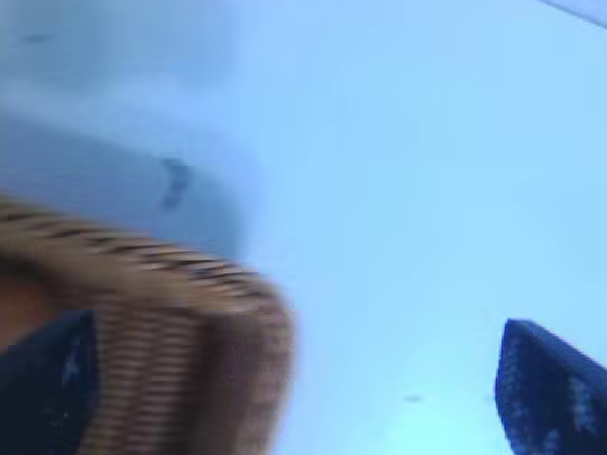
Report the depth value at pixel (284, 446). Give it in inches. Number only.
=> 13.0
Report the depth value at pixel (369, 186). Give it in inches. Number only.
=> 12.9
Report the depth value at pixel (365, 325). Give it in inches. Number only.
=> 13.0
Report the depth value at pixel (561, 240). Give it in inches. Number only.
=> 13.3
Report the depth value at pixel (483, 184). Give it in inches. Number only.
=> 13.1
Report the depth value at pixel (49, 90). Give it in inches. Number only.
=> 12.1
